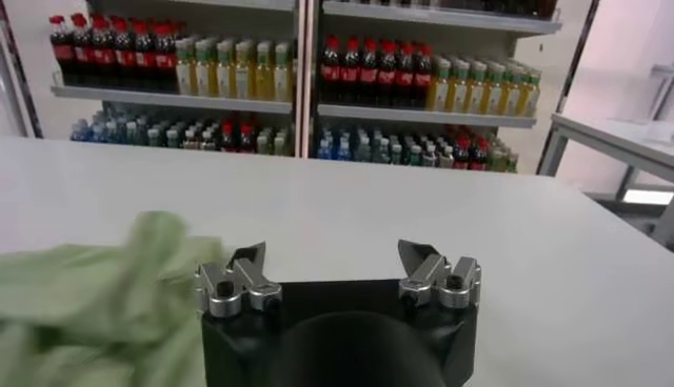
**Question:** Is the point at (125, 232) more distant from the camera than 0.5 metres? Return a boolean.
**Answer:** false

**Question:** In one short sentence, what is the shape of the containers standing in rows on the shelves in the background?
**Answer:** The containers are roughly cylindrical, and many narrow towards a cap at the top.

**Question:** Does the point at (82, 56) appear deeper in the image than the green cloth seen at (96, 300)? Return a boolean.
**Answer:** true

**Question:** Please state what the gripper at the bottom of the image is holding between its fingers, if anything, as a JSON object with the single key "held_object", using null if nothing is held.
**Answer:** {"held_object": null}

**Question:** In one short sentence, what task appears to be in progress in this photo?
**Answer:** The robot appears to be handling or preparing to handle a piece of fabric on a table, possibly to fold it.

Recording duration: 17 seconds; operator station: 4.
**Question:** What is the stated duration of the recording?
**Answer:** 17 seconds

